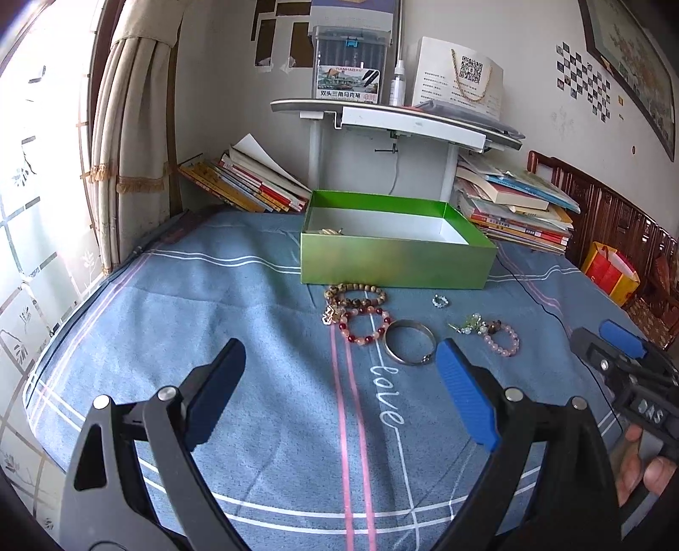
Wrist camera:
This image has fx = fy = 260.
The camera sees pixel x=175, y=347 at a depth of 22.6 centimeters.
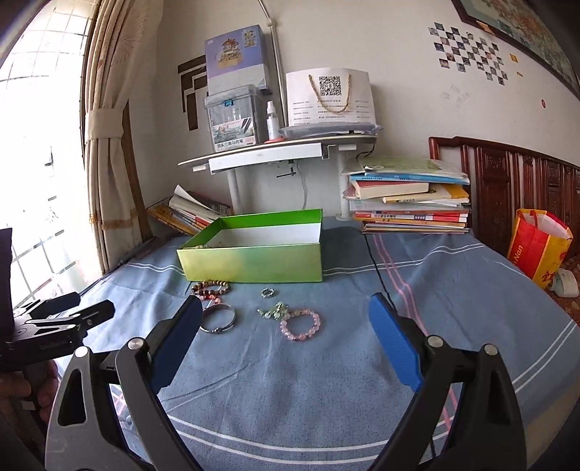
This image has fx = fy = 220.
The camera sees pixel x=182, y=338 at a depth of 8.2 centimeters.
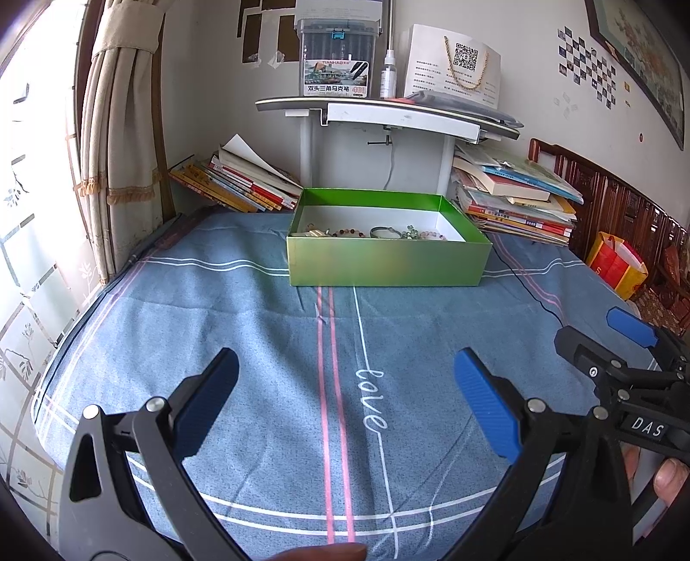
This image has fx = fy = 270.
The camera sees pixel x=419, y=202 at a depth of 49.8 centimeters.
